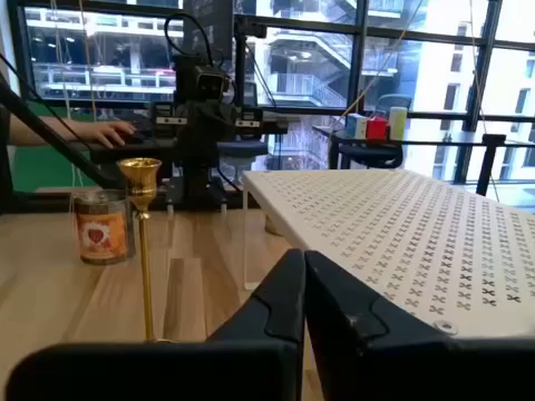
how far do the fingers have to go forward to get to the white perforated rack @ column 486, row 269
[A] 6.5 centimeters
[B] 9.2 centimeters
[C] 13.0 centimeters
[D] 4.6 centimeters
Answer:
B
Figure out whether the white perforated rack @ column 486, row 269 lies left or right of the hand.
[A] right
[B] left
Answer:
A
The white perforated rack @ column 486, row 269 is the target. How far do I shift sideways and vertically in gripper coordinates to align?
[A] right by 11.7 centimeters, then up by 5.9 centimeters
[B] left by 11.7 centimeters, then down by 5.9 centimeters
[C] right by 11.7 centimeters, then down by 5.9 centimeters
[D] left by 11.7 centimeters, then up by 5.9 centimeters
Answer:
C
